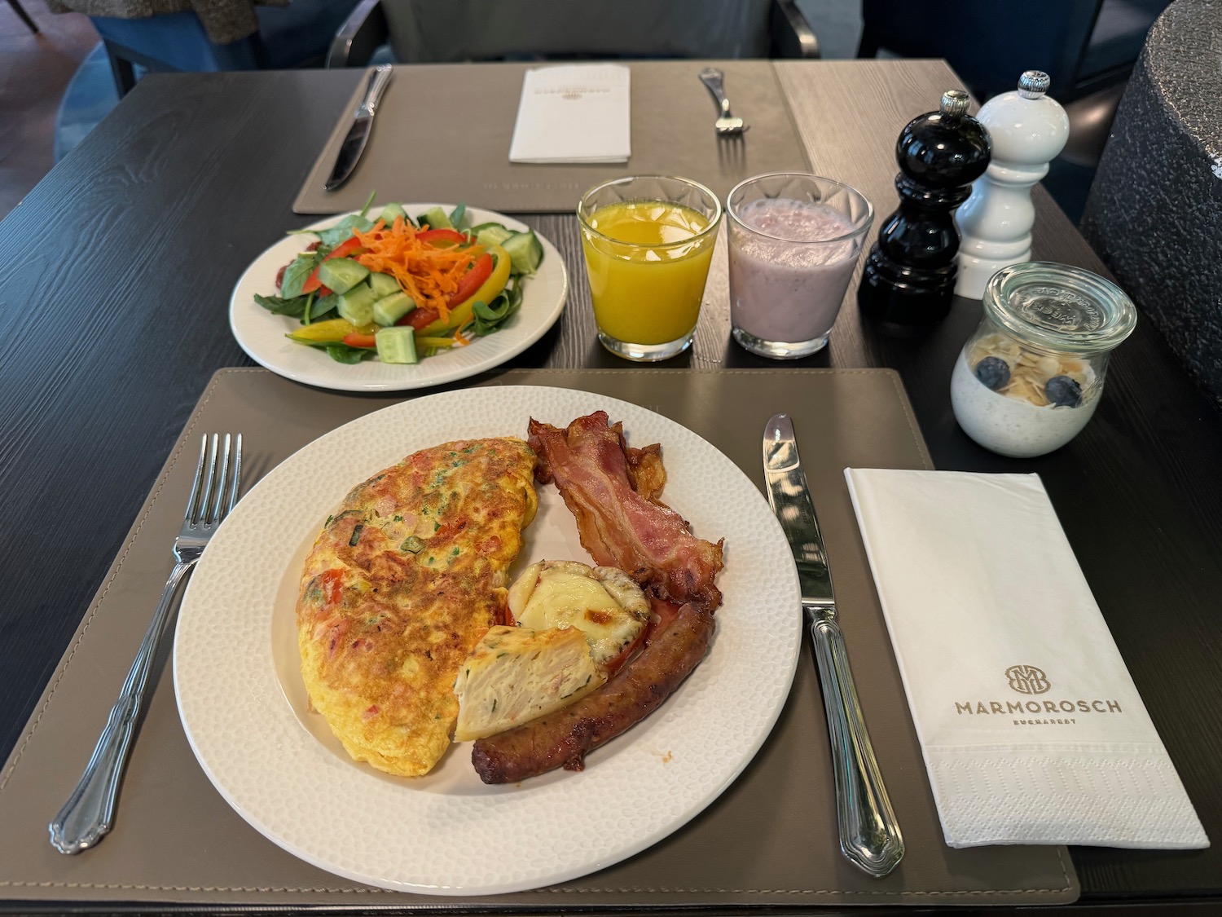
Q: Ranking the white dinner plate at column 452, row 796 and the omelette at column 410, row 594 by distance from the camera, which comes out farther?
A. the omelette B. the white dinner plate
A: A.
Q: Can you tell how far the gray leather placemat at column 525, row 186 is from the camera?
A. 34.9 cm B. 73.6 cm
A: B.
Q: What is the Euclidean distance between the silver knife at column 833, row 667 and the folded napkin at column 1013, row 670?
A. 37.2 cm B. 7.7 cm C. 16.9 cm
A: B.
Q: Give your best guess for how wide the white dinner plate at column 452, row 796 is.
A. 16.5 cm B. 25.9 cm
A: B.
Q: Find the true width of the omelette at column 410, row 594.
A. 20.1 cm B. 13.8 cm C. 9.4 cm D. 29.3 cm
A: C.
